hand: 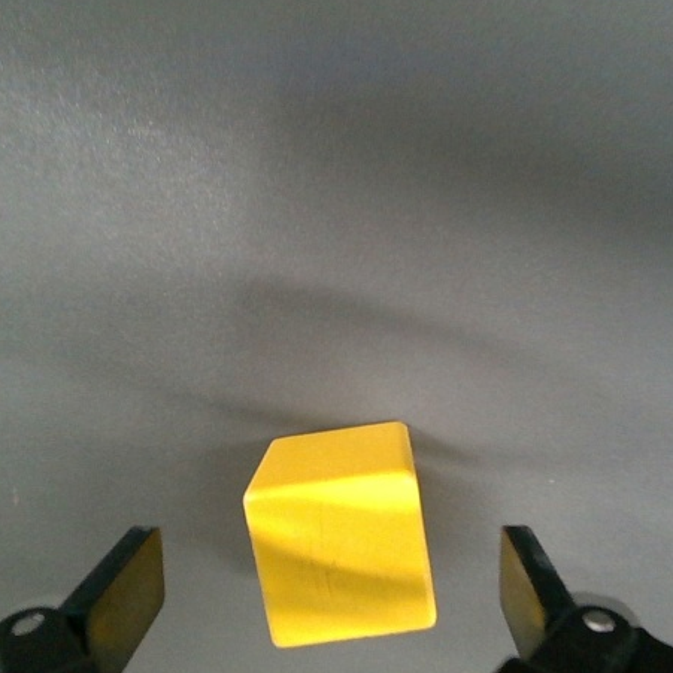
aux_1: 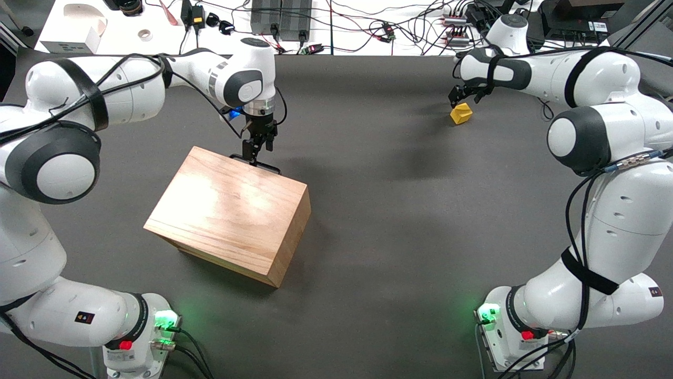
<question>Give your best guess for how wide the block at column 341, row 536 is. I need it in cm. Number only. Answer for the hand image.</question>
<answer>4.7</answer>
